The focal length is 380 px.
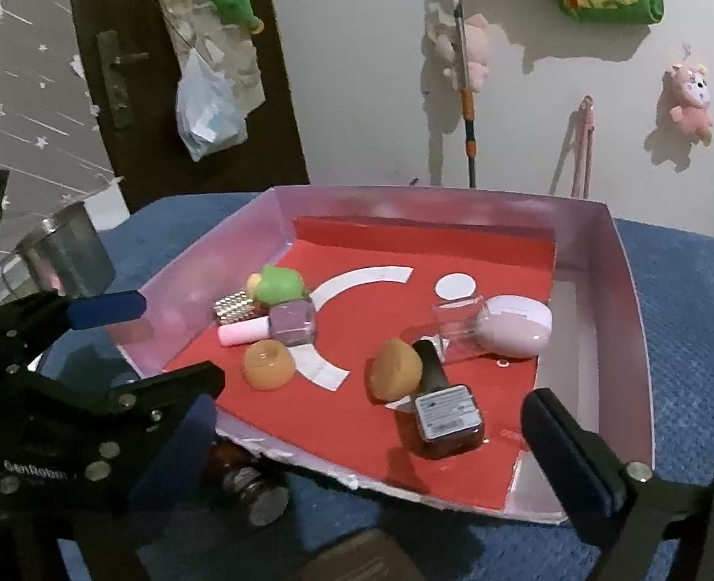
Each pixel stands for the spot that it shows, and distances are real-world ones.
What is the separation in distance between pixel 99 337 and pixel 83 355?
28mm

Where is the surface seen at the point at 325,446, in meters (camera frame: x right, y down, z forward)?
(-0.018, 0.089, 0.203)

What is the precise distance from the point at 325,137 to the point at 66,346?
1261mm

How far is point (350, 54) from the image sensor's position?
112.2cm

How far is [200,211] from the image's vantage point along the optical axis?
0.550 m

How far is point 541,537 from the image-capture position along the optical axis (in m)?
0.135

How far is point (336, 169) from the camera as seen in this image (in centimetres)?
145.7

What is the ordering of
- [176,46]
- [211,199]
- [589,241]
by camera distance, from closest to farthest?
[589,241] → [211,199] → [176,46]

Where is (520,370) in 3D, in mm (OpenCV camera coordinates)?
(103, 51, 217)

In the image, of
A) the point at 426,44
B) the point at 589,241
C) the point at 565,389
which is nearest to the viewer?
the point at 565,389

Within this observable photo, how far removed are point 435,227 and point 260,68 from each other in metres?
1.153

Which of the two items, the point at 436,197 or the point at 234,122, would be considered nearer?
the point at 436,197

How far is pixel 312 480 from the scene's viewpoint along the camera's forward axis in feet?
0.610

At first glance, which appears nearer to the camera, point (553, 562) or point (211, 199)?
point (553, 562)

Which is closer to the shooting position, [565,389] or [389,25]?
[565,389]

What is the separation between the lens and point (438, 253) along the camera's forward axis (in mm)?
323

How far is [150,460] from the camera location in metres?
0.069

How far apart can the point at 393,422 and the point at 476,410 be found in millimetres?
52

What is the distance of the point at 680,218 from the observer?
0.938 meters

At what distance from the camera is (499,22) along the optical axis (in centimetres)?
86.3

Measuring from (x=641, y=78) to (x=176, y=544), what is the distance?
1.384 metres

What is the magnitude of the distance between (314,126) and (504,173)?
739mm

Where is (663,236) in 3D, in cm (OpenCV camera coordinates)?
(33.3, -5.7, 30.4)
